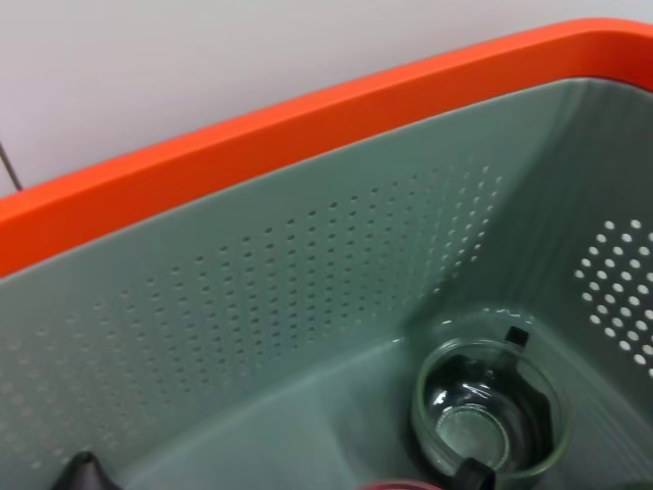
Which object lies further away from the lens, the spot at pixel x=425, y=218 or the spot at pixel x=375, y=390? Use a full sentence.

Looking at the spot at pixel x=425, y=218 and the spot at pixel x=375, y=390, the one further back is the spot at pixel x=375, y=390.

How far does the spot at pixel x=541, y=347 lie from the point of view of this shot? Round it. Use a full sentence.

From where the picture was taken, the spot at pixel x=541, y=347 is about 38 cm away.

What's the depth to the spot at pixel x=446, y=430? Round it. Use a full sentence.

The scene depth at the spot at pixel x=446, y=430 is 34 cm.

